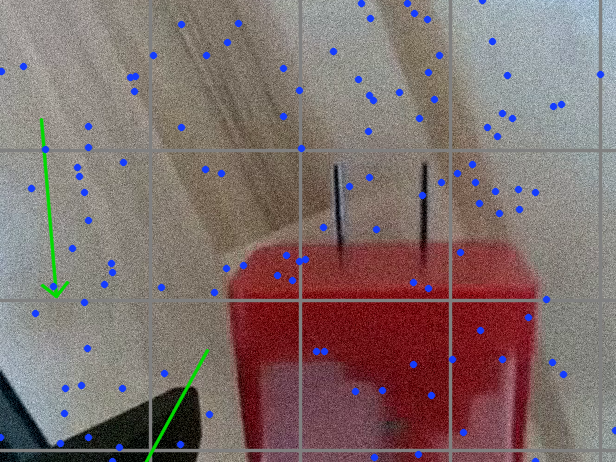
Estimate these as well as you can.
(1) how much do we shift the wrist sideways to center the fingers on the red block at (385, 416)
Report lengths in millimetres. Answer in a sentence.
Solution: Compared with the fingertips, the red block at (385, 416) sits off to the side by 8 mm left.
